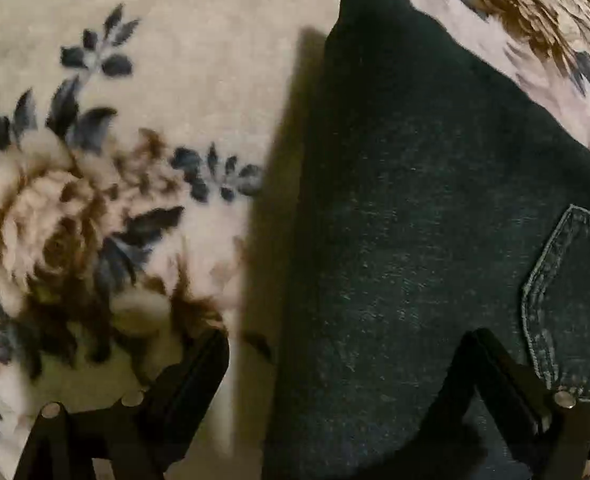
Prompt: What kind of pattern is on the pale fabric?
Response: Flowers and leaves

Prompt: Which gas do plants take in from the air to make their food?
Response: Plants take in carbon dioxide to make their food.

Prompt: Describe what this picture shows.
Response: A robot gripper's two black fingers are over a dark denim garment lying on a soft, cream-coloured fabric with a flower print.

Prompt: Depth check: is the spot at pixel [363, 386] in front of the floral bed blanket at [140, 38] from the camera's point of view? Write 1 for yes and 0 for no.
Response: 1

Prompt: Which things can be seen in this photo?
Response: Dark denim garment, flowered fabric, black gripper fingers

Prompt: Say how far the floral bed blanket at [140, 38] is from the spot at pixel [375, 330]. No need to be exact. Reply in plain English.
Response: The spot at pixel [375, 330] lies at a distance from the floral bed blanket at [140, 38] of about 0.17 metres.

